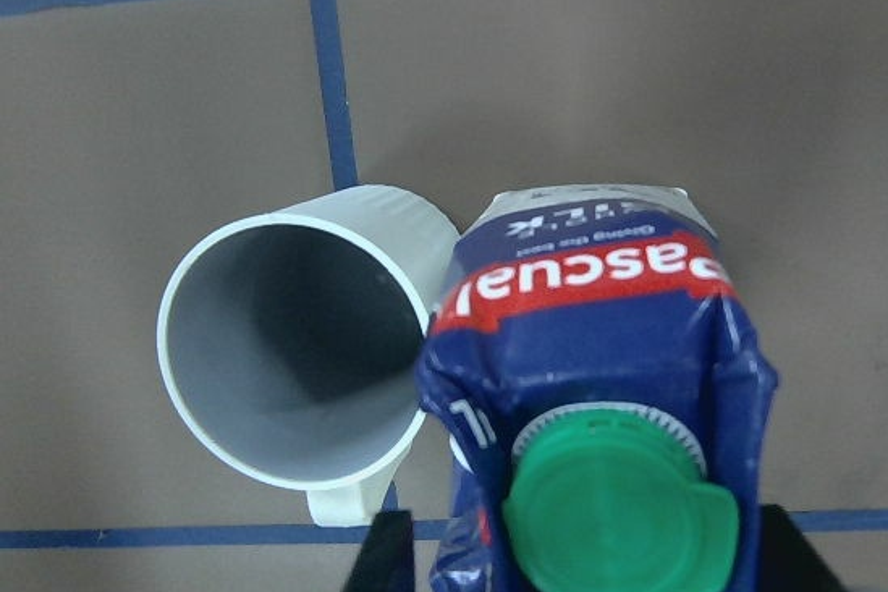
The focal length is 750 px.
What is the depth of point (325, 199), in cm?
25.5
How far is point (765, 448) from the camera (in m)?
0.31
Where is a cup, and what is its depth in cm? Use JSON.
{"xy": [293, 314], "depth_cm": 30.1}
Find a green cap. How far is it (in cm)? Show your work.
Position in the image: (620, 529)
Edge pixels: (505, 500), (739, 524)
Size in the image = sqrt((739 - 505)^2 + (524 - 500)^2) = 235 px
Physical size: about 3.5 cm
Distance from the camera = focal length * physical size / size in the image = 750 * 3.5 / 235 = 11.2 cm
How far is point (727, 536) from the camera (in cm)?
11.1
